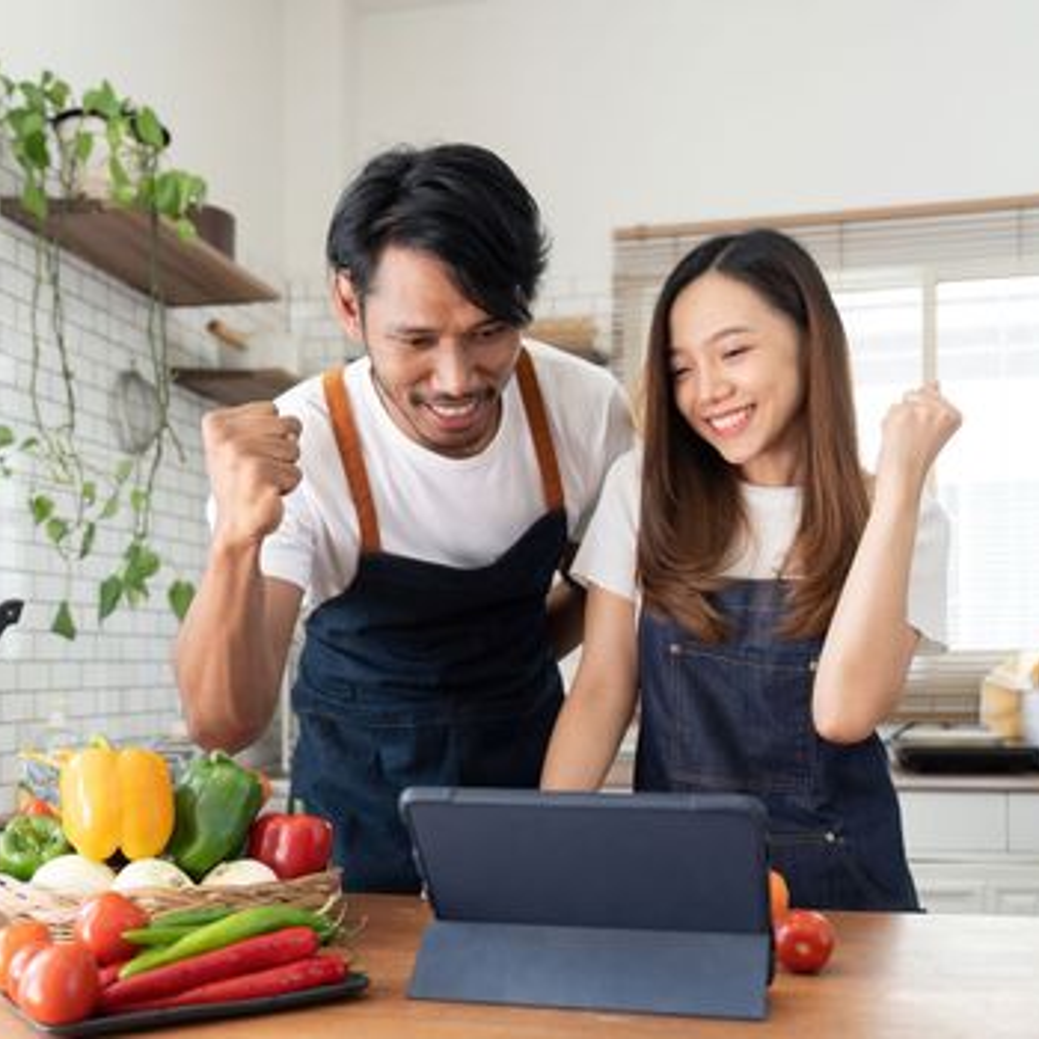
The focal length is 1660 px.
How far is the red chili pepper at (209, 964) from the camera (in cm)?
126.3
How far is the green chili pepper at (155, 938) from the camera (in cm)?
129.1
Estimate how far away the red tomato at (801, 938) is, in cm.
135.8
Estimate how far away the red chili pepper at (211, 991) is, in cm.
126.9
